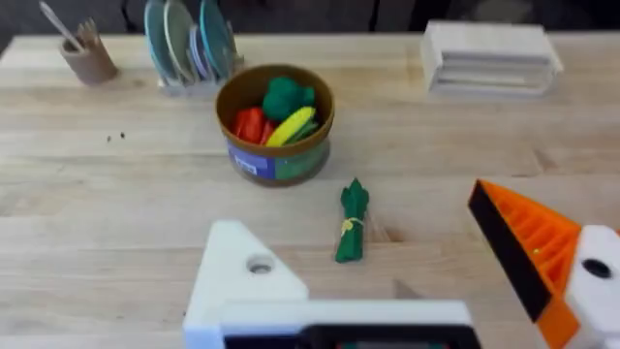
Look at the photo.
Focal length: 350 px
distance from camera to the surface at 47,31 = 2.154m
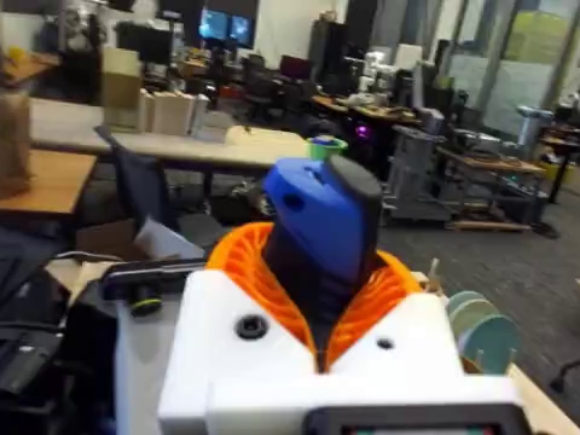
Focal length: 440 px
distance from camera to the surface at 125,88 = 2.325m
